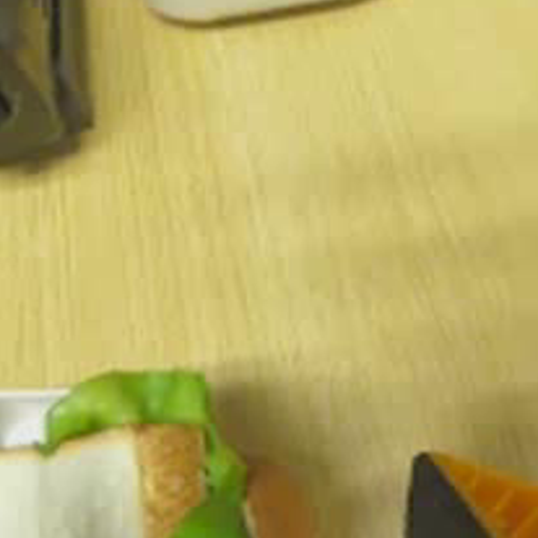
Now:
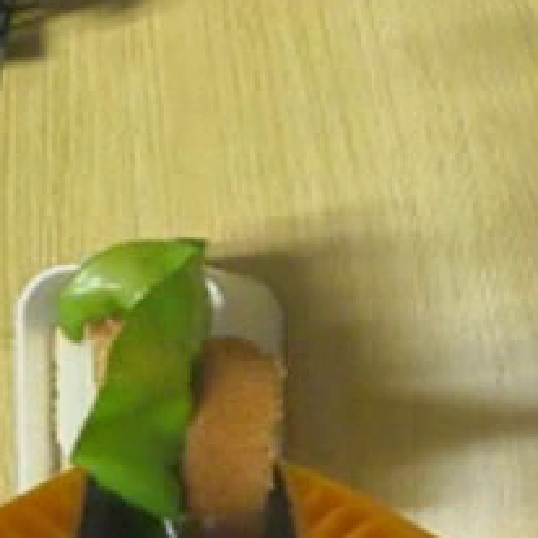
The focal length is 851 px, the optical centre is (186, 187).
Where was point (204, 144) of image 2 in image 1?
[107, 296]
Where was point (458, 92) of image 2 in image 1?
[340, 255]
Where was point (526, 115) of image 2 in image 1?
[399, 275]
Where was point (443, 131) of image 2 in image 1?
[326, 288]
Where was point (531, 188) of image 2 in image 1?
[404, 337]
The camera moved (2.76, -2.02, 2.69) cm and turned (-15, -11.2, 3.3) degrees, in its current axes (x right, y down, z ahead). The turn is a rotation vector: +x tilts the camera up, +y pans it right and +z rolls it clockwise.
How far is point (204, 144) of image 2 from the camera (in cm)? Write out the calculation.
Match in image 1: (107, 296)
Lens distortion: too large to triangulate
Depth by eye: about 29.6 cm
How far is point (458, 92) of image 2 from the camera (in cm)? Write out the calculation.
Match in image 1: (340, 255)
Lens distortion: too large to triangulate
Depth by eye: about 26.5 cm
